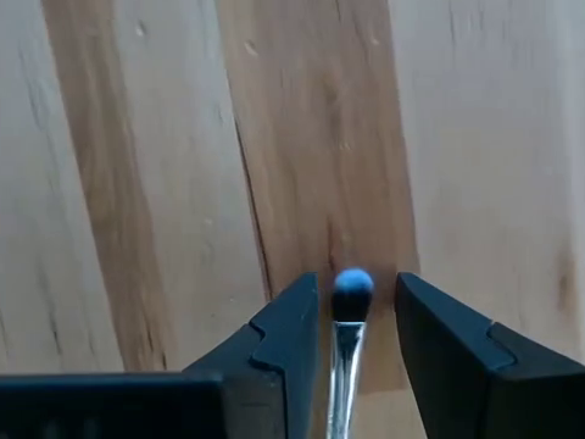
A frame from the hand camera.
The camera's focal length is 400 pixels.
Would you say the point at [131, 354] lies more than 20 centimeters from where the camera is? no
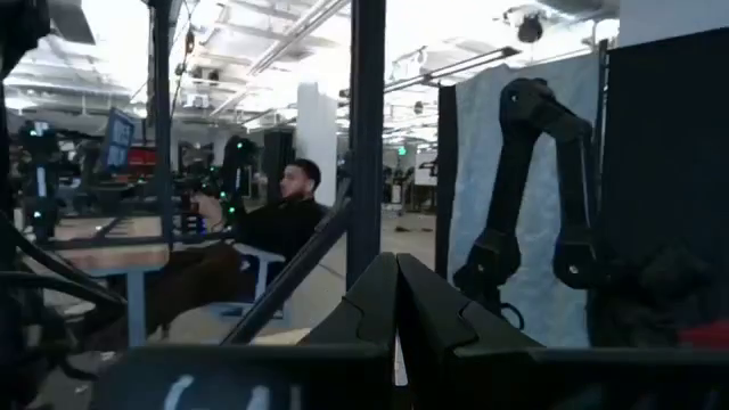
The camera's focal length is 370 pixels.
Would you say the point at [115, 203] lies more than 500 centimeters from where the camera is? no
